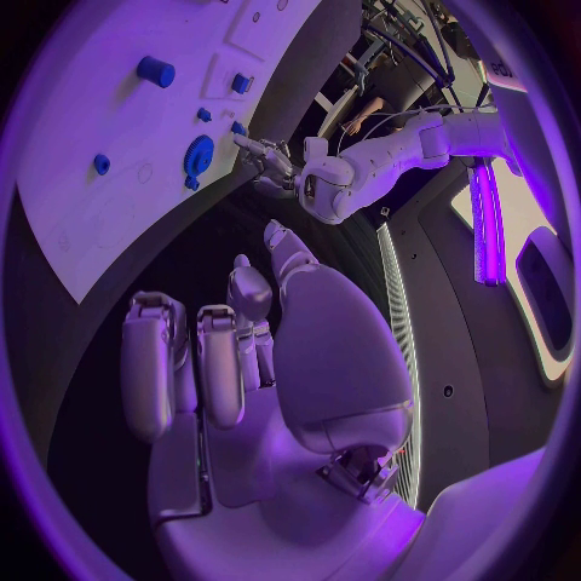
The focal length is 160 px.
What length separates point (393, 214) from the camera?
2.317 meters

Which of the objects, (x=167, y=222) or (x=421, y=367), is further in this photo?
(x=421, y=367)

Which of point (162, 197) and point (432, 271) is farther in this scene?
point (432, 271)

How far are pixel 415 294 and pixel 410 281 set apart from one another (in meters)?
0.174

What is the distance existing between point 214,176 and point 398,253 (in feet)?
7.494

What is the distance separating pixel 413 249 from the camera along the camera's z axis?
5.402 feet

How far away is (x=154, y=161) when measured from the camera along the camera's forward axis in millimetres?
139

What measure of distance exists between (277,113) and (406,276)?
6.238 feet

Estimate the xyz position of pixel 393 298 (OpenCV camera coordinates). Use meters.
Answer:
(1.228, 0.070, 1.617)

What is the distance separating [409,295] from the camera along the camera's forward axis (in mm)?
1438

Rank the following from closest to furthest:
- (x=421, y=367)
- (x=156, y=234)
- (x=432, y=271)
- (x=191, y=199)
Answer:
(x=156, y=234) → (x=191, y=199) → (x=421, y=367) → (x=432, y=271)

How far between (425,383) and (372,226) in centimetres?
223.2

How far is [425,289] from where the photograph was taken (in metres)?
1.291

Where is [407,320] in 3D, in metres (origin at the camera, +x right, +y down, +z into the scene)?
(1.199, 0.234, 1.341)

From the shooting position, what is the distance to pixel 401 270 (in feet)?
5.568

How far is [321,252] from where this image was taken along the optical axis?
3.956 feet

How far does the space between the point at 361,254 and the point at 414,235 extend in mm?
907

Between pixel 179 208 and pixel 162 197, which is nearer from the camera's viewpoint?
pixel 162 197

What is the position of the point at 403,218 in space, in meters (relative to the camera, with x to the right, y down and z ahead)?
(1.826, -0.896, 2.050)

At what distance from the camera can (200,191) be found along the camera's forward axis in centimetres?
30.3

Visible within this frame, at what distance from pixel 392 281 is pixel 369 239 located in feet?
2.133

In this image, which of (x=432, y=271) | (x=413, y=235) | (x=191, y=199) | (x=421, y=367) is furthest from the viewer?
(x=413, y=235)

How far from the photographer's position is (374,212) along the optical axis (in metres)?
2.428
